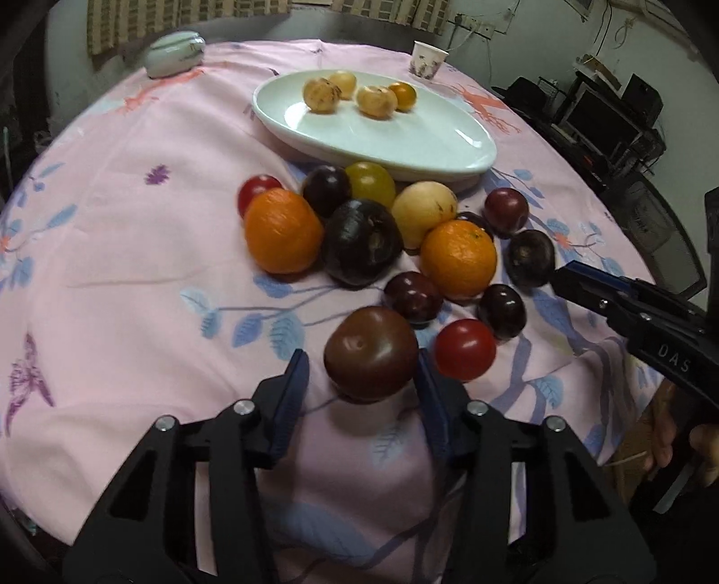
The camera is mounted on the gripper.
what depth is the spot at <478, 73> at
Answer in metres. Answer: 0.985
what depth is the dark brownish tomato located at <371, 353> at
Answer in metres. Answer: 0.099
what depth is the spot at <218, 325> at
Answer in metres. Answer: 0.125
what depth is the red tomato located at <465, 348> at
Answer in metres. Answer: 0.119
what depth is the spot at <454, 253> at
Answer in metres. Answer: 0.137
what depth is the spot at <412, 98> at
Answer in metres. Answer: 0.280
